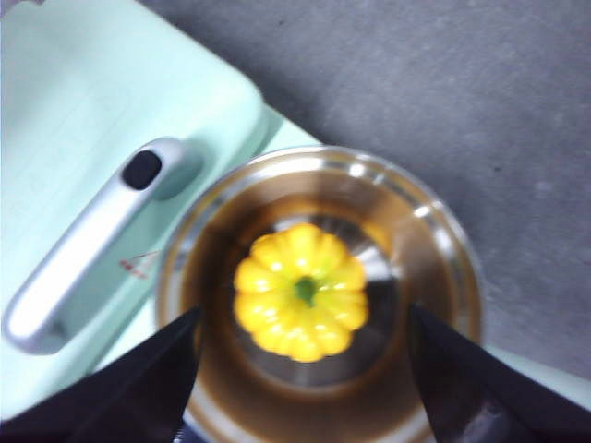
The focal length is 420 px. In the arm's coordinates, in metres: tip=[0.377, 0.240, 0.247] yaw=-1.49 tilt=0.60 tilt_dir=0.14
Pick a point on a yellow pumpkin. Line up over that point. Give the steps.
Yellow pumpkin: at (300, 292)
Going straight down, the gripper lands at: (309, 318)
Offset right in the picture ~ -0.005 m
Offset up in the picture ~ 0.014 m
Picture right, in the arm's axes = (cos(yaw), sin(yaw)) = (cos(-1.49), sin(-1.49)) = (0.081, -0.997)
Picture up, in the arm's axes = (-sin(yaw), cos(yaw)) = (0.997, 0.081)
Move = offset right * picture right + offset up * picture up = -0.005 * (0.081, -0.997) + 0.014 * (0.997, 0.081) = (0.014, 0.006) m
New position = tip + move = (0.377, 0.240) + (0.014, 0.006) = (0.391, 0.246) m
Length of the move = sqrt(0.014**2 + 0.006**2) = 0.015 m
Already lined up (within 0.02 m)? 0.015 < 0.02, so yes
